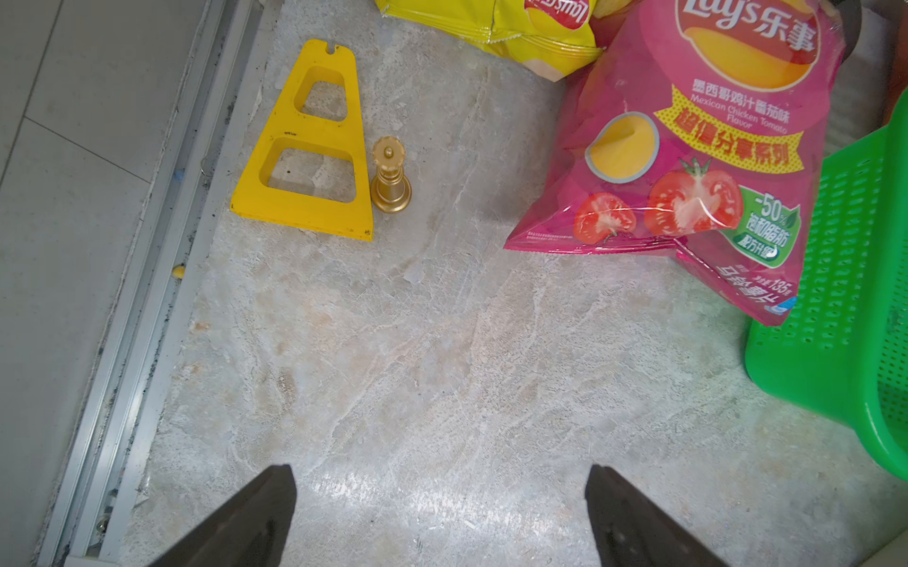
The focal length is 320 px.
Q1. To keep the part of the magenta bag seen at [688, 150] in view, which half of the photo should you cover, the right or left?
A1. left

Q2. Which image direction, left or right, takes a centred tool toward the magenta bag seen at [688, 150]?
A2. right

